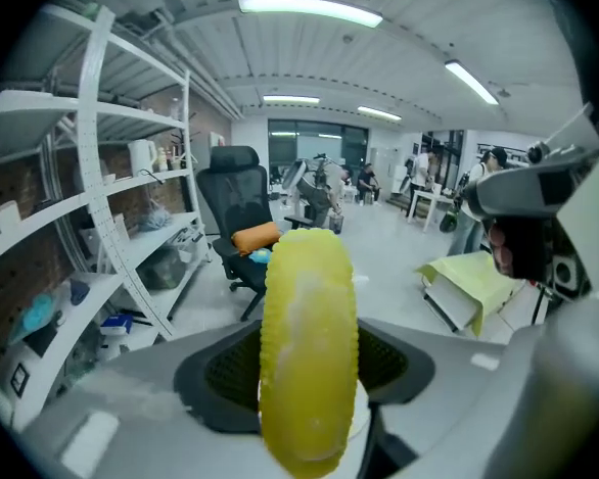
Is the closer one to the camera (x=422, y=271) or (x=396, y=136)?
(x=422, y=271)

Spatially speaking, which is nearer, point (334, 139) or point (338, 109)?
point (338, 109)

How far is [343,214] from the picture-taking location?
3.23 metres

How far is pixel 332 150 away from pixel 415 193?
2.77 meters

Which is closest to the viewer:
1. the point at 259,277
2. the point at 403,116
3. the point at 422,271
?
the point at 259,277

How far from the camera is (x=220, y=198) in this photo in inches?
36.04

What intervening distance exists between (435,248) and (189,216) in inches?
129.45

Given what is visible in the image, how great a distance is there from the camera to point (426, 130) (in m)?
3.28

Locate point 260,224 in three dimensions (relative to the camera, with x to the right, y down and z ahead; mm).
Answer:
(-295, -115, 1140)

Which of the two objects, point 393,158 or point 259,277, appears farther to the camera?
point 393,158

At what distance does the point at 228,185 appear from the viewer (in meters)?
0.95

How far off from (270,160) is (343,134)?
238.7 cm

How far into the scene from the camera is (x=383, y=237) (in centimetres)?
229.8

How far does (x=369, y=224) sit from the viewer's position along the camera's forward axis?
109.71 inches

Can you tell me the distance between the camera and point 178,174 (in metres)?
1.04

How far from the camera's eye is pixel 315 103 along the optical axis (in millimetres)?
3304

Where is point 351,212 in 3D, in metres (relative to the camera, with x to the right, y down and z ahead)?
(1.156, -0.599, 3.352)

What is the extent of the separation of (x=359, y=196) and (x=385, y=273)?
311.2 cm

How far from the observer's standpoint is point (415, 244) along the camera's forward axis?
2098 mm

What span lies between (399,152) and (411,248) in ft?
11.93

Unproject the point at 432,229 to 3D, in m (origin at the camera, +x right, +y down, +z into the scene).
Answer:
(2.841, -0.231, 2.698)

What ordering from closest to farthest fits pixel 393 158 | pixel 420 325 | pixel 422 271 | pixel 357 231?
pixel 420 325 → pixel 422 271 → pixel 357 231 → pixel 393 158

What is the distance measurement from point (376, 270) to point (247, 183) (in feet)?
4.98
